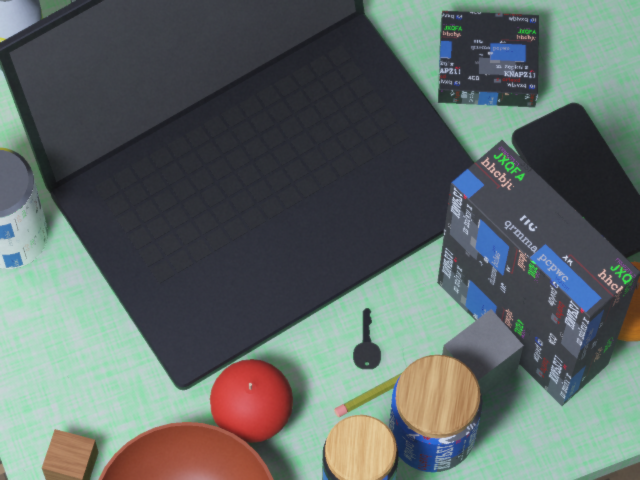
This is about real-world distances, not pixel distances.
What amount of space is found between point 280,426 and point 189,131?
11.86 inches

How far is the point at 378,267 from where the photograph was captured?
2049 millimetres

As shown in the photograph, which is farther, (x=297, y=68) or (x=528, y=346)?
(x=297, y=68)

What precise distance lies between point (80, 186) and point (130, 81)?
11.4 centimetres

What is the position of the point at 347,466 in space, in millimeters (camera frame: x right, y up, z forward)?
(22, -180, 1848)

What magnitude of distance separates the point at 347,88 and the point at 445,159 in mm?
113

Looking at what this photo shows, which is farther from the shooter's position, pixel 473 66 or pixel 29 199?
pixel 473 66

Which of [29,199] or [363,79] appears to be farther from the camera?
[363,79]

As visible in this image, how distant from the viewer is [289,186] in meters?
2.078

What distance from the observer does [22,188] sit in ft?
6.417

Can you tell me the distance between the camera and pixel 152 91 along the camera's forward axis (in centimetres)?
205.4

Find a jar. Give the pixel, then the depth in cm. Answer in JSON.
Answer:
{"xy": [435, 413], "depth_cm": 190.0}

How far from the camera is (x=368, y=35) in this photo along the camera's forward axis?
2.137m

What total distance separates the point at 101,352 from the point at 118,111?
0.698 ft

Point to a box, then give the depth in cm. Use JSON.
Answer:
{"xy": [535, 270], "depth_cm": 183.7}

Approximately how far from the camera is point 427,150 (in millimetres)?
2093

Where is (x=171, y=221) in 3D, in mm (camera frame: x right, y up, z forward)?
(-132, 16, 2064)

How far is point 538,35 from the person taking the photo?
2.121 m

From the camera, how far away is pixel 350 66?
2.124 m
